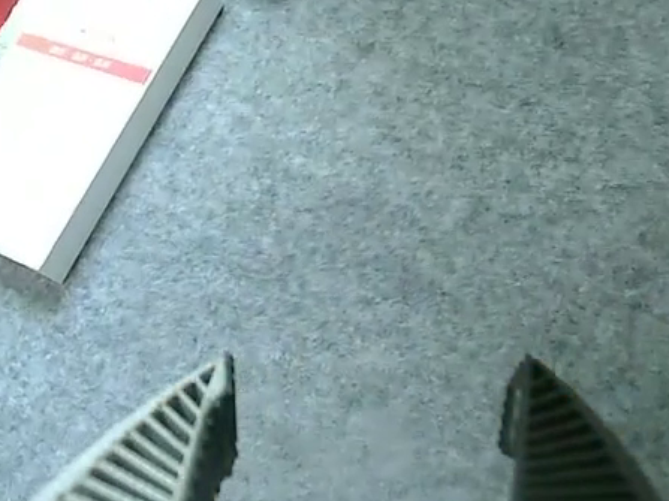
What's farther from the viewpoint: the flat white box at (59,100) or pixel (47,471)?

flat white box at (59,100)

How far is pixel (47,471) to the flat white box at (59,100)? In centimetres, please. Number only.

19.0

what depth is pixel (29,395) at
In centimetres, please. Number only.

31.6

Distance, pixel (208,208) to pixel (126,120)? In centimetres, please. Number only.

6.3

How far away from the viewer does pixel (126,120) sit? In centimetres, please. Number only.

34.3

Could you estimate how far pixel (520,57) is from the camera? In centimetres, please. Number only.

34.0

what depth is pixel (181,106) at
In centimetres, please. Number only.

36.5

